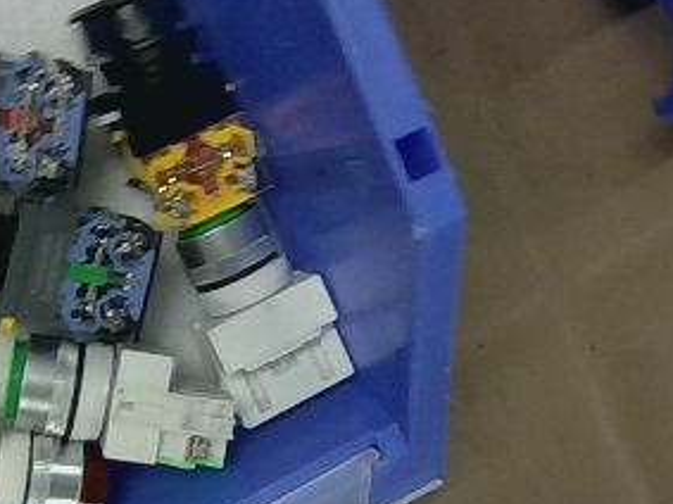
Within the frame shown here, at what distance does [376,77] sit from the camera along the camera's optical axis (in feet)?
0.739

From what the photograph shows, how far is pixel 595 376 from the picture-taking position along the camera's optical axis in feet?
1.318

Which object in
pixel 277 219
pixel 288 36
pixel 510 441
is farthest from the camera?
pixel 510 441

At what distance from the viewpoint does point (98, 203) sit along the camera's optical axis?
0.314 meters

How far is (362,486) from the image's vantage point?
0.995 feet

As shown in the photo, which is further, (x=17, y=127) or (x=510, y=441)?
(x=510, y=441)

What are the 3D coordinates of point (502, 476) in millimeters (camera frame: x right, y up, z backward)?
(58, -79, -393)

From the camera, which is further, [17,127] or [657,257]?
[657,257]

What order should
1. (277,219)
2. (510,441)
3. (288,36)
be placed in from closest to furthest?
(288,36) < (277,219) < (510,441)

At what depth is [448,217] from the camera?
0.232 metres

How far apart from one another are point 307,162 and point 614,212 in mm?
164

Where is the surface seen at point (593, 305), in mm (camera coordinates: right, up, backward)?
(91, -19, -401)

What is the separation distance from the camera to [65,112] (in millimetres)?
282

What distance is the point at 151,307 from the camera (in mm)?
323

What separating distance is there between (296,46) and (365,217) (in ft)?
0.139

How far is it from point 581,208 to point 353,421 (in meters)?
0.135

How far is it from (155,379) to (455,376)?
0.126 meters

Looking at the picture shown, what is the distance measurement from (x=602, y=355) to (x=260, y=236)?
15.5cm

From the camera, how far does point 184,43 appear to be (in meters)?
0.298

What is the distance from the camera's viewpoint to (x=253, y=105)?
0.293 m

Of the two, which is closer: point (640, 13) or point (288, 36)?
point (288, 36)

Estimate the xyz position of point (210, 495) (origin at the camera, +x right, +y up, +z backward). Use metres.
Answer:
(-0.035, -0.068, -0.301)

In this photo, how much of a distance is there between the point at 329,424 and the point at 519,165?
0.129 metres
